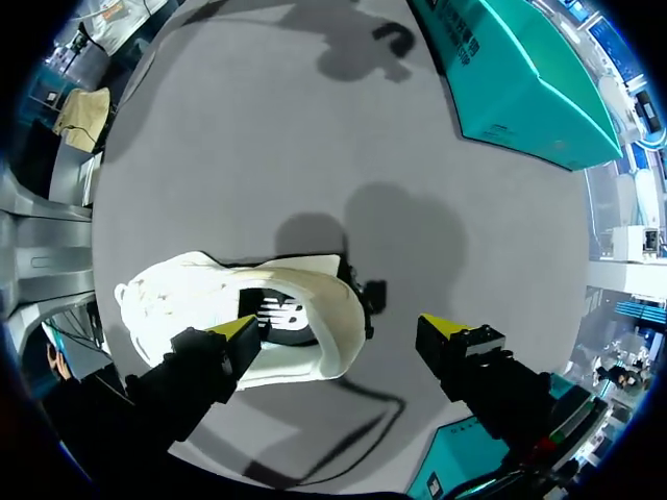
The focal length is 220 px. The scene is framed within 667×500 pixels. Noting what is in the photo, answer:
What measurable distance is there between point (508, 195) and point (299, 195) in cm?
25.8

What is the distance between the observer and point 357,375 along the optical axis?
0.707 ft

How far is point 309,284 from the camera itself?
0.441 ft

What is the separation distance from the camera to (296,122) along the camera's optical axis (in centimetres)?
21.8

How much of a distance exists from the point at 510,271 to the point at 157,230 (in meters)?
0.455

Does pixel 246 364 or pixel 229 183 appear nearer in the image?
pixel 246 364

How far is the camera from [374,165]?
8.60 inches

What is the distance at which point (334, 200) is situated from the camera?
218 mm

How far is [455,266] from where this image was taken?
0.218m

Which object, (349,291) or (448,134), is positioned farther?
(448,134)

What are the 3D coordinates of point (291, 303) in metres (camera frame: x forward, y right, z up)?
(0.177, -0.039, -0.053)

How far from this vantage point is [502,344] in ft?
0.191

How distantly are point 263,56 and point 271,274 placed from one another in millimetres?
300

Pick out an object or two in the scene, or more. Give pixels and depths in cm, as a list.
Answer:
- dark insole [276, 313]: 17.7 cm

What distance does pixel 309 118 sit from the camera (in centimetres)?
21.8

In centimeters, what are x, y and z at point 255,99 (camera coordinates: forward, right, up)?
(21.8, -10.1, 17.3)

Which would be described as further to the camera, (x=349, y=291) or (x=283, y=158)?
(x=283, y=158)

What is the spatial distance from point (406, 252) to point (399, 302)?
0.053 metres
